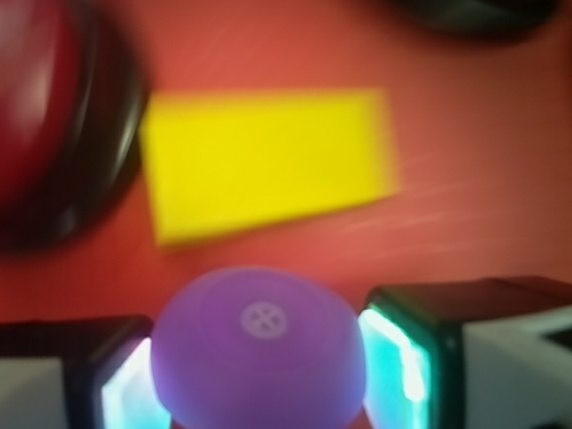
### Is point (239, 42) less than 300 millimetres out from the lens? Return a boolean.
True

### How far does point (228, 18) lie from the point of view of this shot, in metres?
About 0.131 metres.

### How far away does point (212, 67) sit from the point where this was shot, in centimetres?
About 12.8 centimetres.

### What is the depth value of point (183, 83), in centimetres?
About 12.6 centimetres.

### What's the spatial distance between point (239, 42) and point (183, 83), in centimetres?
About 2.9 centimetres.

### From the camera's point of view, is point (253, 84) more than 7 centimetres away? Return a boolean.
True

